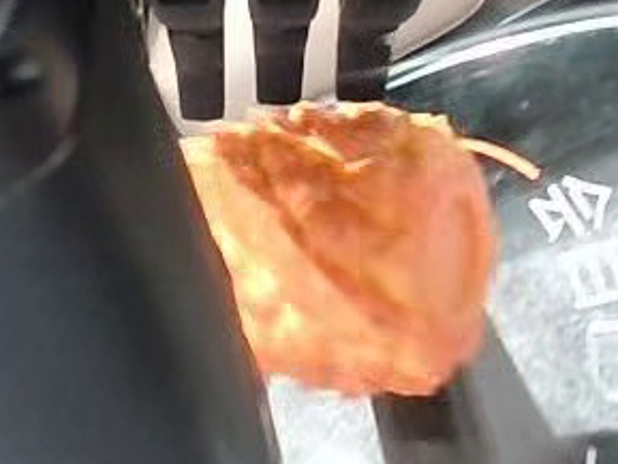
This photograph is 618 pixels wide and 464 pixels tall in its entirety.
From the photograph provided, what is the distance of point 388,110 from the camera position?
0.126m

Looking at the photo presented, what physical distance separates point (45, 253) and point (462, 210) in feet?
0.272

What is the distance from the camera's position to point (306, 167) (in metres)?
0.124

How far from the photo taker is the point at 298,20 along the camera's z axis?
0.398 feet

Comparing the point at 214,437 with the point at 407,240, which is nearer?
the point at 214,437

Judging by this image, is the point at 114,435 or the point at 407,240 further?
the point at 407,240

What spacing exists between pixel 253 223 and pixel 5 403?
0.062 metres

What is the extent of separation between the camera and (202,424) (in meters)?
0.080

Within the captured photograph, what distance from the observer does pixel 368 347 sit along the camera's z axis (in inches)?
4.62

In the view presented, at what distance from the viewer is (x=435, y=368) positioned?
122 mm

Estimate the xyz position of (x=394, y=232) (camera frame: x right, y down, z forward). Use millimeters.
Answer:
(14, 0, 118)

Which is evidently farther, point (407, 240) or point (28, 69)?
point (407, 240)

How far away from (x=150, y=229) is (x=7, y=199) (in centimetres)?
1.6

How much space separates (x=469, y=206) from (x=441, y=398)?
0.288 feet

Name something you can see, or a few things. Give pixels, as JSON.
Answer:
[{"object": "pineapple", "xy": [351, 238]}]

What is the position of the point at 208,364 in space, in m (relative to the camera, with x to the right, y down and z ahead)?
(-0.013, 0.016, 0.079)

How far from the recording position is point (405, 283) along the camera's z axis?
0.384 ft

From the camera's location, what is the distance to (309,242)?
0.120m
